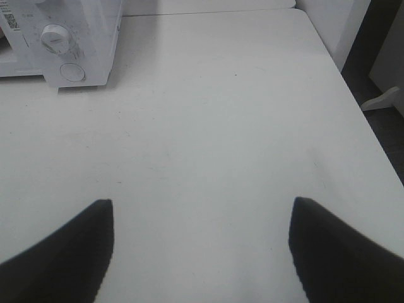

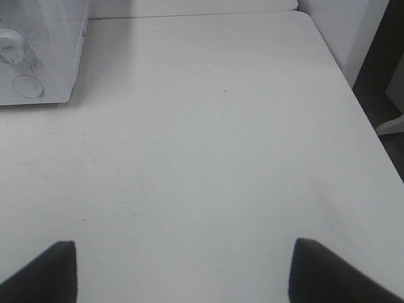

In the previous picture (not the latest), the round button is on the left.
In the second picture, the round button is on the left.
